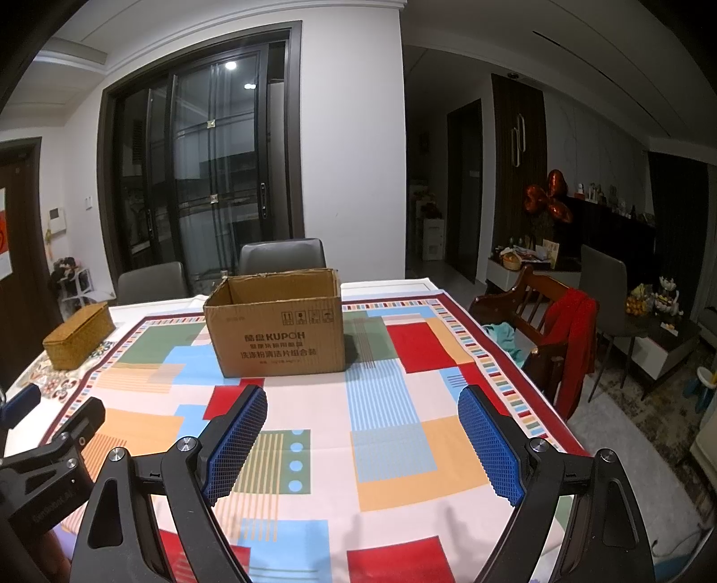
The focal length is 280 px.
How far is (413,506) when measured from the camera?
0.250 m

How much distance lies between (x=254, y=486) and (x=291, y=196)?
57.40 inches

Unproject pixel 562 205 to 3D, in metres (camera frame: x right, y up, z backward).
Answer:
(1.922, 0.998, -2.016)

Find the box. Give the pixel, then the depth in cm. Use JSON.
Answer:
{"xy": [275, 328], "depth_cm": 42.5}

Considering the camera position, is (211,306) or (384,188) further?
(384,188)

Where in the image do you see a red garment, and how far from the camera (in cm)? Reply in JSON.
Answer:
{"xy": [576, 341], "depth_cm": 56.4}

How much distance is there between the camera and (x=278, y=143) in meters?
1.376

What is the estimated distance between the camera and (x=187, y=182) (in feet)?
4.531

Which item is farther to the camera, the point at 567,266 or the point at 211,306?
the point at 567,266

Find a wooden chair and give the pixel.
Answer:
(533, 310)

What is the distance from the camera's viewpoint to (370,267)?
1.657 metres

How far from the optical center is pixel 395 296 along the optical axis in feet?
2.636

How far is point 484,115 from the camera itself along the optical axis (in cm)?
209.5

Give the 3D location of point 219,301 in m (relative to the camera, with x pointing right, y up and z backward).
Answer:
(-0.270, 0.013, -0.471)

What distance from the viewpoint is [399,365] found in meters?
0.502

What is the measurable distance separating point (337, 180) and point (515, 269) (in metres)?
1.694

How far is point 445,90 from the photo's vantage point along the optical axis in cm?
253.6

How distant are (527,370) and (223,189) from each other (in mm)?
1778

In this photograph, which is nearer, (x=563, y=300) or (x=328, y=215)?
(x=563, y=300)

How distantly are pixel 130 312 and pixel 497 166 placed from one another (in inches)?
112.85
